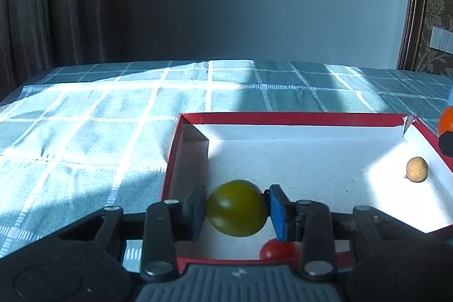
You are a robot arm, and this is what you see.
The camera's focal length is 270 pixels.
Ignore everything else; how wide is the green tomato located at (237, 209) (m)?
Roughly 0.031 metres.
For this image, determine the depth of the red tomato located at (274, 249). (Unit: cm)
Approximately 17.0 centimetres.
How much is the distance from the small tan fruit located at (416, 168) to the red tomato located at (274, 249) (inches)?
7.8 inches or so.
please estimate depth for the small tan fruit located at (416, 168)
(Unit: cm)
It's roughly 25.8 centimetres from the lens.
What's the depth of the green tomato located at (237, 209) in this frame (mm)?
Maybe 135 millimetres.
